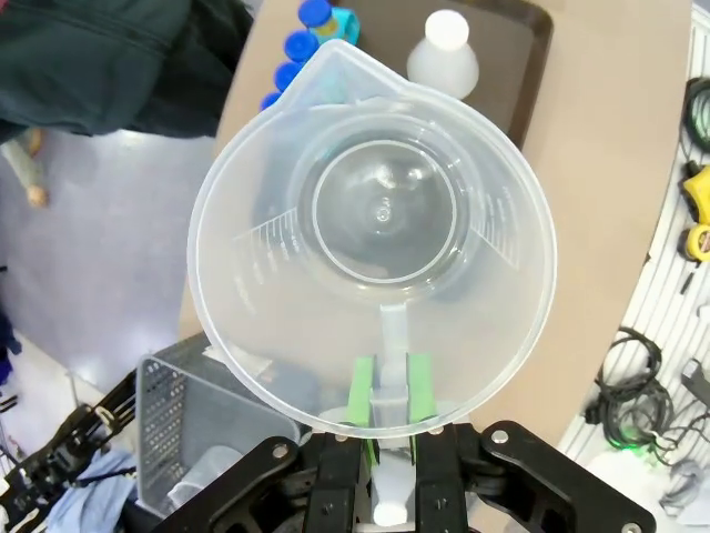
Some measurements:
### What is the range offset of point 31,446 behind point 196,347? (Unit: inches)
Roughly 63.9 inches.

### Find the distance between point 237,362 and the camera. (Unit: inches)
Close to 4.3 inches.

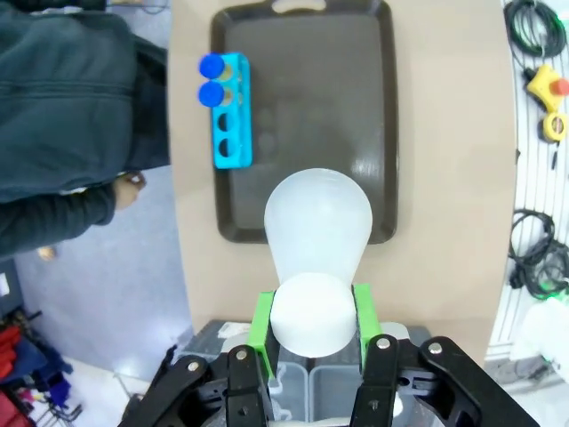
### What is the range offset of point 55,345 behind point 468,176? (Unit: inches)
Roughly 62.0 inches.

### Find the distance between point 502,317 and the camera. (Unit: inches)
Close to 25.4 inches.

